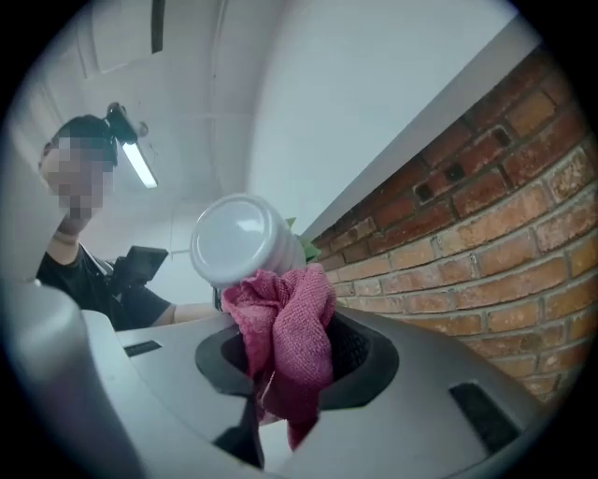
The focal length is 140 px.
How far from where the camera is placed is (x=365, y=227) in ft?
1.330

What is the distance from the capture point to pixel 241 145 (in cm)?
171.4

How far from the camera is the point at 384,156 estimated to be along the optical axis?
0.649ft

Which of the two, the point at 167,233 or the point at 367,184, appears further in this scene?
the point at 167,233

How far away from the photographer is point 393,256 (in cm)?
32.6

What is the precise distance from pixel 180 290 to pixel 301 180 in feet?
8.932

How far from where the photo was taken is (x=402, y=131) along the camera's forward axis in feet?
0.481

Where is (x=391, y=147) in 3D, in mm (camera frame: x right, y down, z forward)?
(150, -144, 178)

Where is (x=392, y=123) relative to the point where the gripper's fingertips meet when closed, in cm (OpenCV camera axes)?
(15.2, -22.7, 4.8)

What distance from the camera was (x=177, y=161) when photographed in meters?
1.586

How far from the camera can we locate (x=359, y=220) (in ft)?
1.395

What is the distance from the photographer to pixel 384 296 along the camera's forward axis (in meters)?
0.356

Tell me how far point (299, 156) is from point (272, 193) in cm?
38.6

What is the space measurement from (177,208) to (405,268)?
11.260ft

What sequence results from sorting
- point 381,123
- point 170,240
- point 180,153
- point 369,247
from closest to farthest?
point 381,123, point 369,247, point 180,153, point 170,240

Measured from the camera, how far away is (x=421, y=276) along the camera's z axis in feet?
0.841

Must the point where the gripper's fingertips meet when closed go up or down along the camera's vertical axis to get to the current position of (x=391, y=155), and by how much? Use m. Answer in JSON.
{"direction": "up", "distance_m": 0.195}

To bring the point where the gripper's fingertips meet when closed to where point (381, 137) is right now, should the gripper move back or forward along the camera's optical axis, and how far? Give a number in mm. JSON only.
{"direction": "forward", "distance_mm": 72}

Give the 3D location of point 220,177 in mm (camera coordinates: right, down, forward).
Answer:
(-1330, -1049, 2159)

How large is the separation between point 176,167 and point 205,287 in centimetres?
202.5

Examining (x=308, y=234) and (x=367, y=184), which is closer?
(x=367, y=184)

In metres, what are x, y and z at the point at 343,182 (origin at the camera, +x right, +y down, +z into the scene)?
(0.097, -0.115, 0.277)

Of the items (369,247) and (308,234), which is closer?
(369,247)

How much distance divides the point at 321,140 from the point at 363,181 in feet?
0.538

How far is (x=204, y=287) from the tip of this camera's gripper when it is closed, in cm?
266.4

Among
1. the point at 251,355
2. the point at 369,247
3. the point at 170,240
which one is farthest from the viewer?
the point at 170,240
